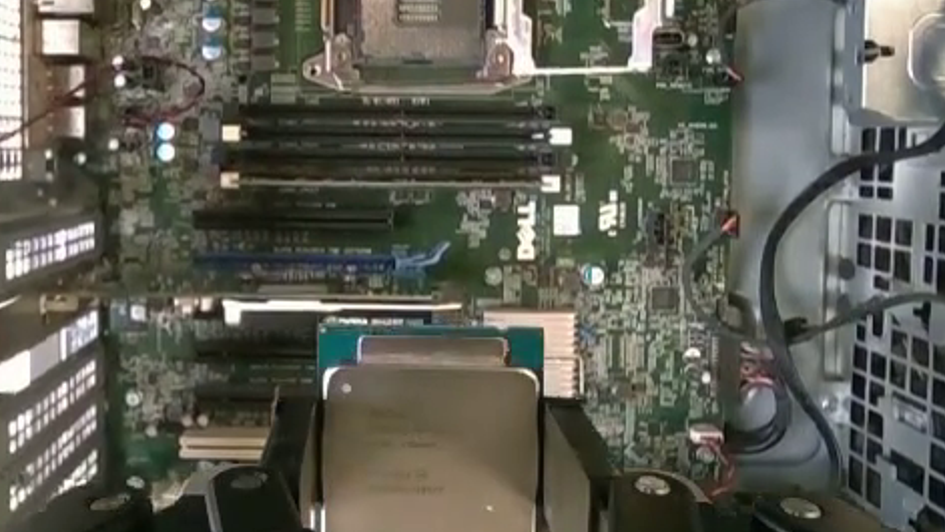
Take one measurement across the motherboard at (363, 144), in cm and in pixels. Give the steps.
True size ~ 28.9 cm
Opposite edges: (92, 153), (728, 132)
Size in pixels = sqrt((728 - 92)**2 + (153 - 132)**2) = 636 px
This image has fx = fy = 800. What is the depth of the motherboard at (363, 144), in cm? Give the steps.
Distance = focal length * true size / size in pixels = 800 * 28.9 / 636 = 36.4 cm
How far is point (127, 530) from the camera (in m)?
0.099
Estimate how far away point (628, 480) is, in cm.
11.3
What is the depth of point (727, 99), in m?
0.360
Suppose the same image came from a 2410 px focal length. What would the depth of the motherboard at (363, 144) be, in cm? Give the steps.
Distance = focal length * true size / size in pixels = 2410 * 28.9 / 636 = 109.5 cm
